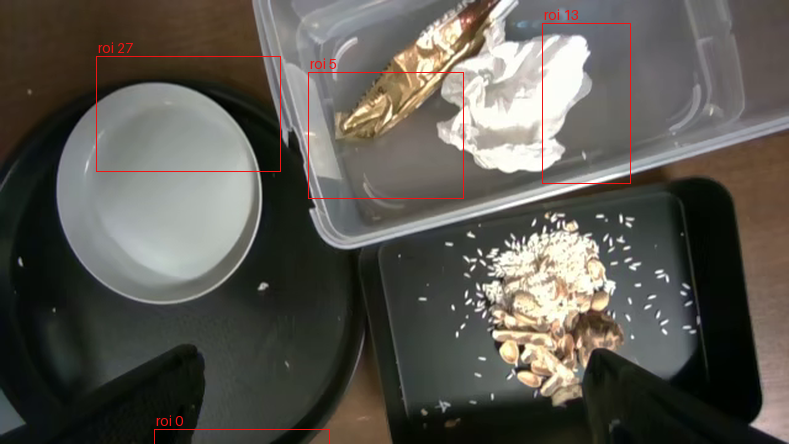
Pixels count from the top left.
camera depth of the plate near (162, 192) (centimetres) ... 35.6
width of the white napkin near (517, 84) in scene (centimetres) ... 9.3
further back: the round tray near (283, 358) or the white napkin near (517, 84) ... round tray
